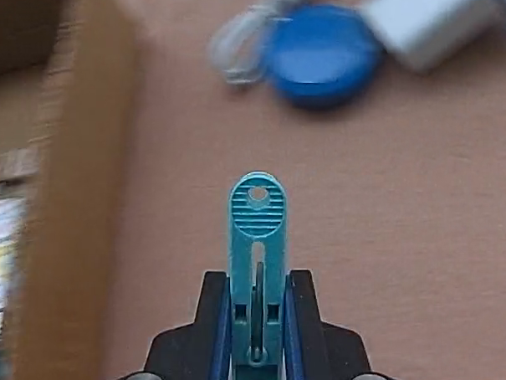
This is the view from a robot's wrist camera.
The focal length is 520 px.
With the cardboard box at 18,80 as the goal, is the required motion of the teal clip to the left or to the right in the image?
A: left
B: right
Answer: A
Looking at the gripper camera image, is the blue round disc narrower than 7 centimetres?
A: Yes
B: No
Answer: A
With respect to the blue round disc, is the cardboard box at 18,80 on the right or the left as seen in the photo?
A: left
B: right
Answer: A
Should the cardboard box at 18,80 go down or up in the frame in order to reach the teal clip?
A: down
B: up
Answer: A
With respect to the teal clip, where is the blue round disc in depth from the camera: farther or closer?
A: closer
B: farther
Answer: B
